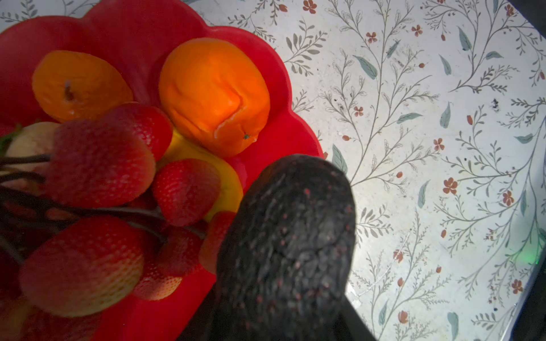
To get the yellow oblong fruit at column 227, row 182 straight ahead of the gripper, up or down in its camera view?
up
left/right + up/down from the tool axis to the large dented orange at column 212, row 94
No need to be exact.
left by 36mm, up by 74mm
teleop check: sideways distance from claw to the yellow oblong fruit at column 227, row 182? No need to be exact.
left by 31mm
